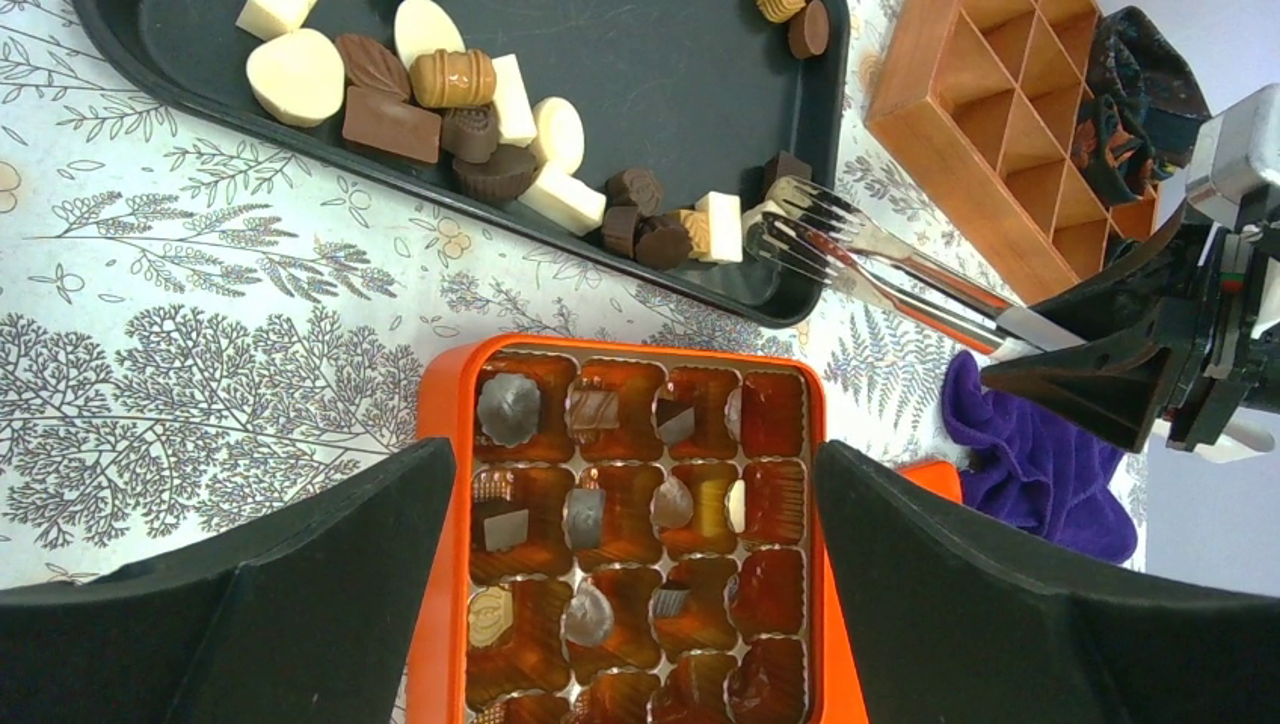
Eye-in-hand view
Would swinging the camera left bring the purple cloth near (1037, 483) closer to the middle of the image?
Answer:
no
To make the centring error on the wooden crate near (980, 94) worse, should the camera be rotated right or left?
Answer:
left
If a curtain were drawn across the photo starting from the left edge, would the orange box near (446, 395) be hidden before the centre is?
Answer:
yes
